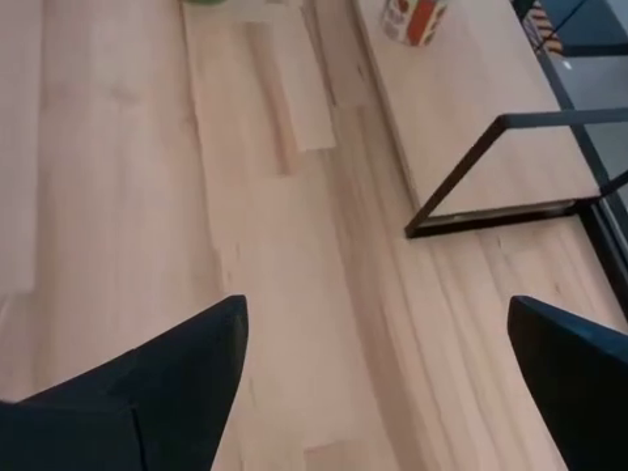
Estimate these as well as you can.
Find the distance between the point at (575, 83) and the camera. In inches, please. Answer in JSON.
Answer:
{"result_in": 70.3}
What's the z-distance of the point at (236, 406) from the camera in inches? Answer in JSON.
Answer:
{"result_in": 13.2}
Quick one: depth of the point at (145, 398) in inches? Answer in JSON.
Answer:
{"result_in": 2.5}
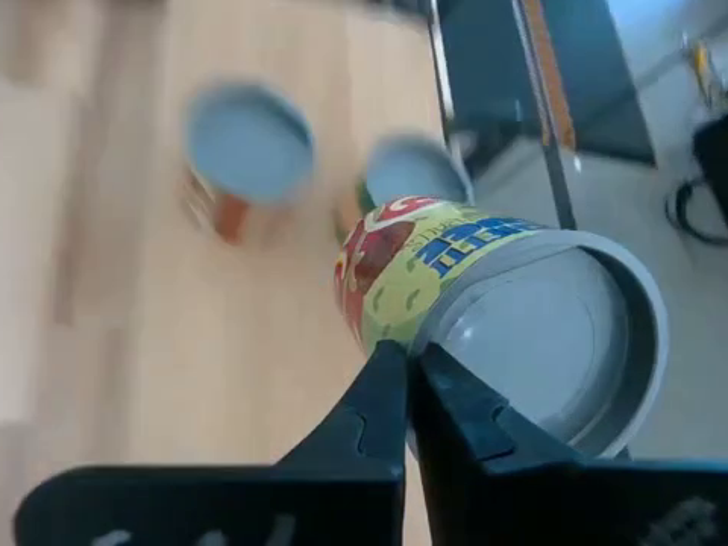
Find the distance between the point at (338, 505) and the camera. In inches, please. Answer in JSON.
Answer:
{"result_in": 1.4}
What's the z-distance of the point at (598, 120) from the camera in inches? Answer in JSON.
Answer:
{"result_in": 76.0}
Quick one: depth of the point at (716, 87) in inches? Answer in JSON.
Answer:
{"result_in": 91.8}
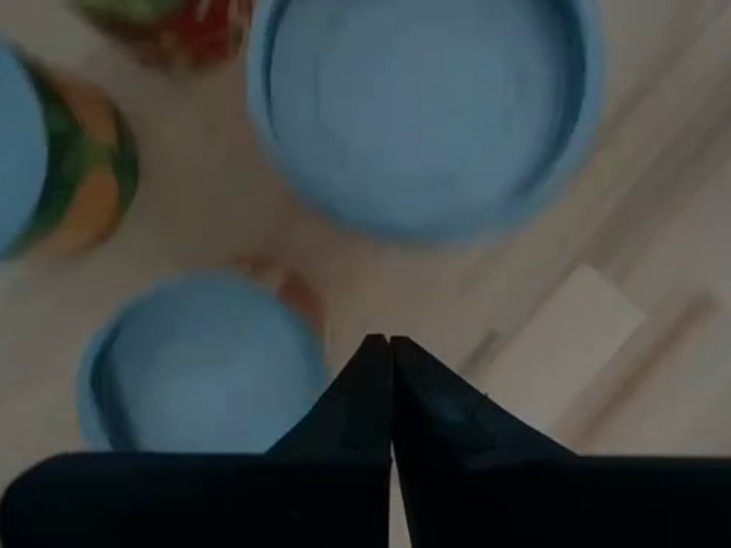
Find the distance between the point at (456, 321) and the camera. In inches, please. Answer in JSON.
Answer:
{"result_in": 9.0}
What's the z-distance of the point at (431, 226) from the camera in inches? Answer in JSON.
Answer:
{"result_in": 3.8}
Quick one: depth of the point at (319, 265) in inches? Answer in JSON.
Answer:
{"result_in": 7.0}
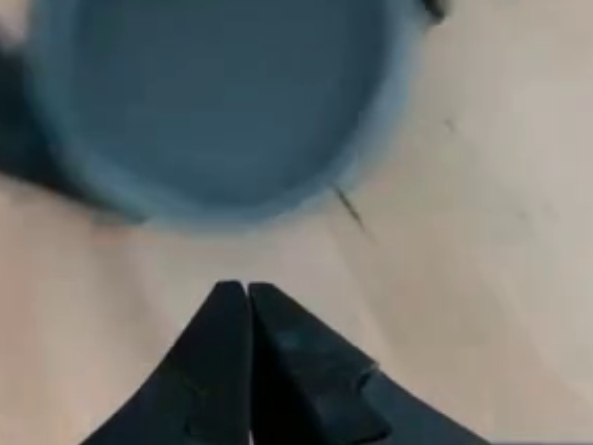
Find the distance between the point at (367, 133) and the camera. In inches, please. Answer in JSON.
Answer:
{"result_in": 4.1}
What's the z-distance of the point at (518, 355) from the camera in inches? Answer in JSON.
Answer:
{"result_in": 5.1}
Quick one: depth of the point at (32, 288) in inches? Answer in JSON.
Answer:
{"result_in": 5.9}
